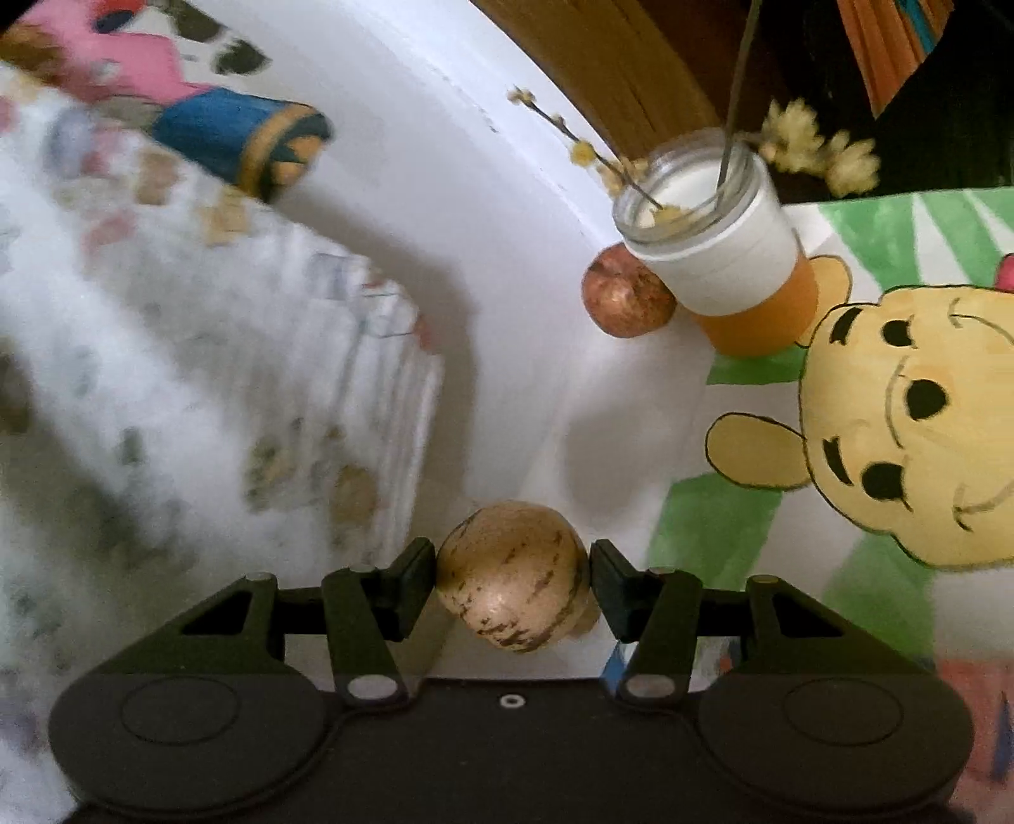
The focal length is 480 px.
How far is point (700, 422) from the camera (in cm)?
25.5
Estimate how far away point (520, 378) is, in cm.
32.1
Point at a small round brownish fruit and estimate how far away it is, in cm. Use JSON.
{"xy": [512, 568], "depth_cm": 12.8}
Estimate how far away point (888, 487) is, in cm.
16.3
